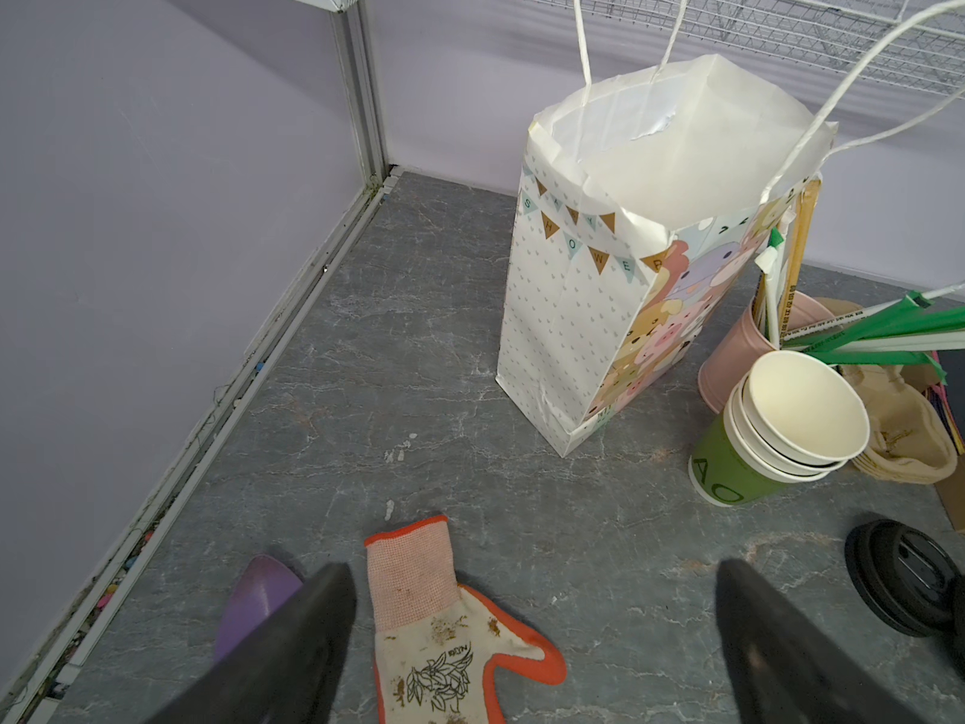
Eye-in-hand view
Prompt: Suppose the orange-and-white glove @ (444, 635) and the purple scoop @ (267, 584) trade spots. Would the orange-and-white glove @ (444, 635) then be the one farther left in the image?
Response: Yes.

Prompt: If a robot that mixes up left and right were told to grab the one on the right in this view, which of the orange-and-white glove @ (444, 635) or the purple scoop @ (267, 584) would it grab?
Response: The purple scoop.

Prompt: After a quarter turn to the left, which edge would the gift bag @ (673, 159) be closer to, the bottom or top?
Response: Top.

